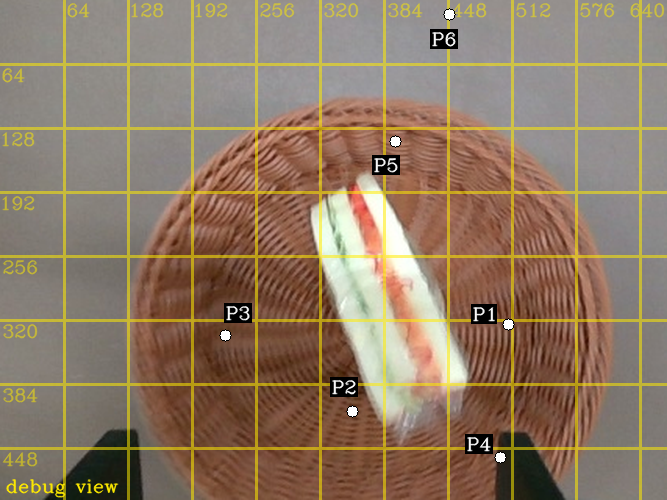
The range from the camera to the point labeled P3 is 41.7 cm.
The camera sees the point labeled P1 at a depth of 39.9 cm.
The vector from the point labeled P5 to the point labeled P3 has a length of 17.3 cm.
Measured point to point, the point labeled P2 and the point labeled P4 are 28.5 cm apart.
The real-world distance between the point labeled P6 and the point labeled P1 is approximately 20.8 cm.
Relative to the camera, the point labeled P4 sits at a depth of 13.7 cm.
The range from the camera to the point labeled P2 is 41.4 cm.
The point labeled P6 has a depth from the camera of 39.3 cm.
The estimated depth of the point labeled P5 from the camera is 36.8 cm.
